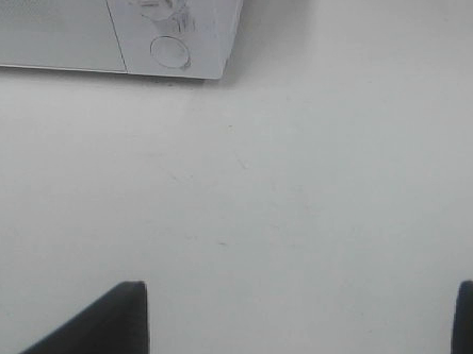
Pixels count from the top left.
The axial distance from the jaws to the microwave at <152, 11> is 14.4in.
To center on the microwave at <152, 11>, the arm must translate left.
